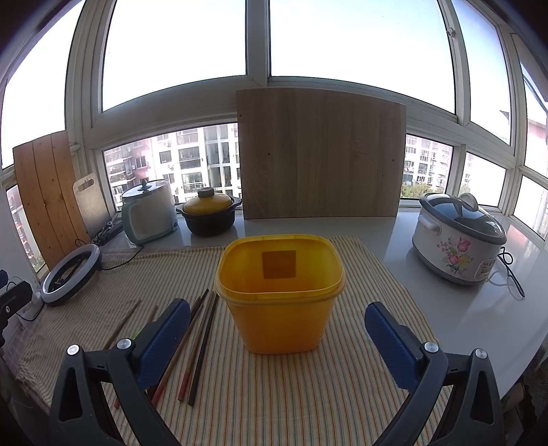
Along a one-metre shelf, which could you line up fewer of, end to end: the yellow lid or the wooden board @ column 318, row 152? The wooden board.
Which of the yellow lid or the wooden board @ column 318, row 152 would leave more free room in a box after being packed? The yellow lid.
